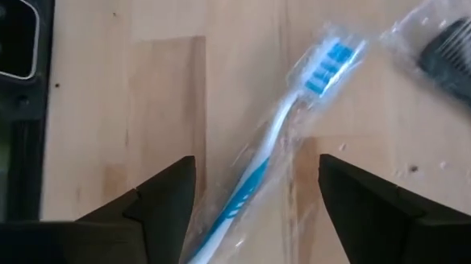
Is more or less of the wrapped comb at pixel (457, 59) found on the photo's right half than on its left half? more
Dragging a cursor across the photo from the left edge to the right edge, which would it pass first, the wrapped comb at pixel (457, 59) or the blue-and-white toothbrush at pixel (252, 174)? the blue-and-white toothbrush
